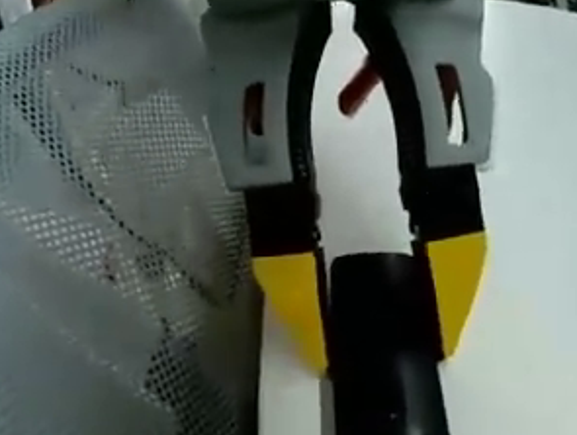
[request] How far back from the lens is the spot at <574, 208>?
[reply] The depth is 7.6 inches.
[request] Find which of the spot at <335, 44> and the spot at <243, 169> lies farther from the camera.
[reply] The spot at <335, 44>.
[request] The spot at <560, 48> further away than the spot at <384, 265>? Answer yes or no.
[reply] Yes.
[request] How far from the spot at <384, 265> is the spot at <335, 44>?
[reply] Roughly 13.6 inches.
